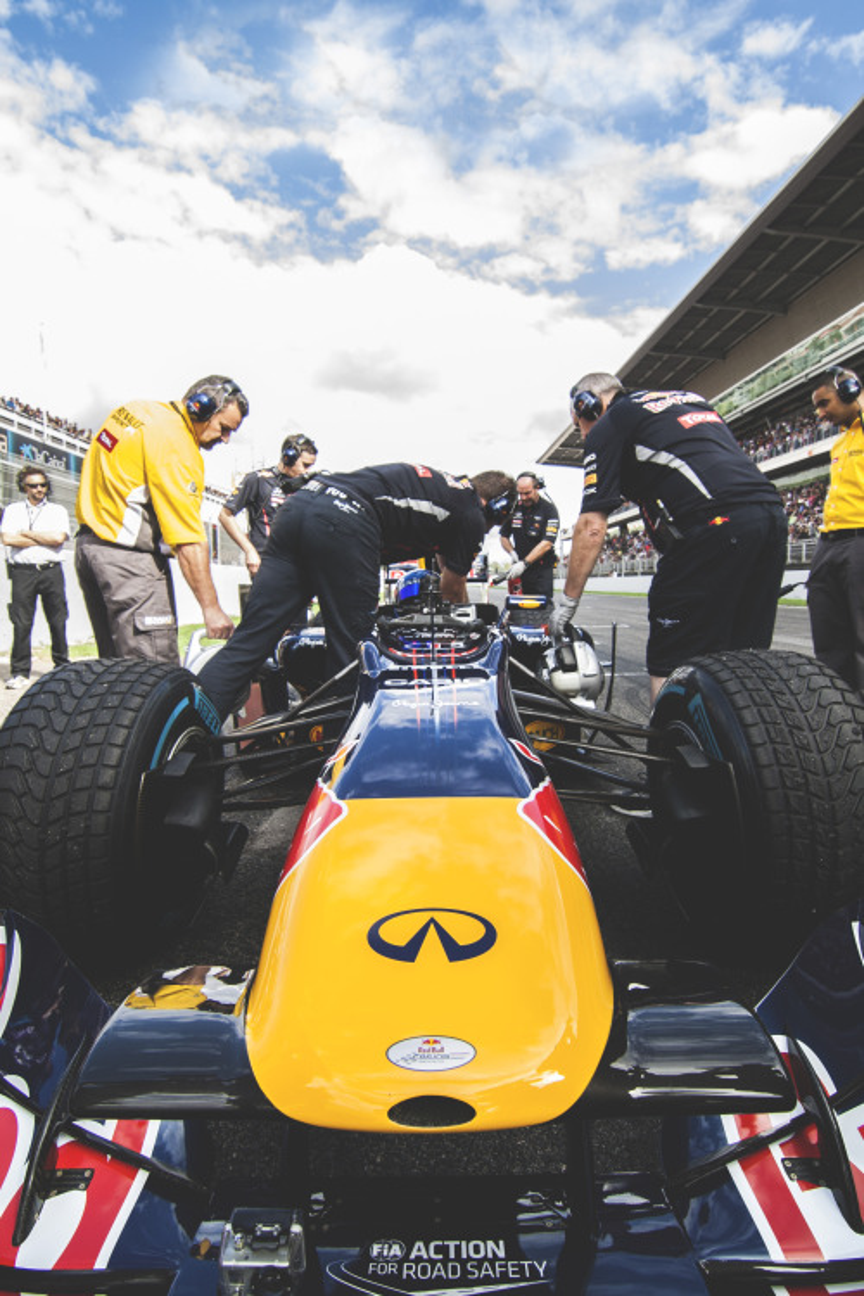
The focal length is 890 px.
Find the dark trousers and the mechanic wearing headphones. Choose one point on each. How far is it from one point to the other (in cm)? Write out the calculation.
Dark trousers: pixel (298, 576), depth ≈ 354.2 cm
Mechanic wearing headphones: pixel (681, 519), depth ≈ 335.2 cm
Difference across the image ≈ 147.9 cm
Depth difference = 354.2 - 335.2 = 19.0 cm
Straight-line distance = sqrt(difference across the image^2 + depth difference^2) = sqrt(147.9^2 + 19.0^2) = 149.1 cm
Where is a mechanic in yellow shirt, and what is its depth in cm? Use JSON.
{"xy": [151, 519], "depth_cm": 360.6}
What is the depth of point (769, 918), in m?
2.175
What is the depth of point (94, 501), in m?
3.544
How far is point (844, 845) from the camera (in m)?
2.143
